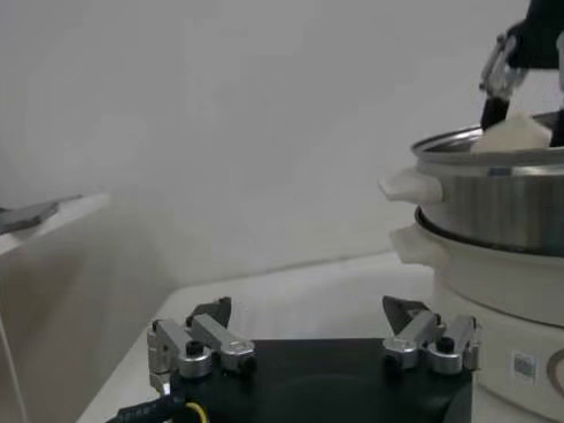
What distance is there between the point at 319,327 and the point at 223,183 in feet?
1.071

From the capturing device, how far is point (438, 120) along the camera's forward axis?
668 millimetres

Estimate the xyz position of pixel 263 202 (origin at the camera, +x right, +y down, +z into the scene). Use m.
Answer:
(-0.034, -0.016, 0.707)

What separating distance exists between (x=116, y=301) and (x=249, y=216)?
323 millimetres

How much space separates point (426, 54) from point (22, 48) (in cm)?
69.6

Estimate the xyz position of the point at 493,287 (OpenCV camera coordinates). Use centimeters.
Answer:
(16.3, 5.9, 28.8)

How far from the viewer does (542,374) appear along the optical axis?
26.9 cm

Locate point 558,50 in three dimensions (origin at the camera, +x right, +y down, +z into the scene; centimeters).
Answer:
(23.3, -13.6, 31.7)

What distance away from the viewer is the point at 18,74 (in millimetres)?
666

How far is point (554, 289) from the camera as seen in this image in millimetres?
252

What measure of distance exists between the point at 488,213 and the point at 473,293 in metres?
0.074

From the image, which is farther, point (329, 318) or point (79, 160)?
point (79, 160)

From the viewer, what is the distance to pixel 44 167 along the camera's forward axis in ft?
2.298

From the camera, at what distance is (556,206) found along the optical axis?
0.237m

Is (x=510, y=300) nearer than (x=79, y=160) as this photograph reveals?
Yes

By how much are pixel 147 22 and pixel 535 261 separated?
0.662 metres

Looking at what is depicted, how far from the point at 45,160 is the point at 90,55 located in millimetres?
207

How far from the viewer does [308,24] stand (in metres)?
0.640

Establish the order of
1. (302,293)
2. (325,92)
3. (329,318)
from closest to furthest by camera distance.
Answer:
(329,318) < (302,293) < (325,92)

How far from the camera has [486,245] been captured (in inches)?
11.03

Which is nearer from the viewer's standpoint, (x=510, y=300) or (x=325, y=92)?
(x=510, y=300)

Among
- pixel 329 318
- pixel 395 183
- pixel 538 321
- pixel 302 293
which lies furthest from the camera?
pixel 302 293

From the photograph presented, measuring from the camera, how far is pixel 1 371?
0.799 m
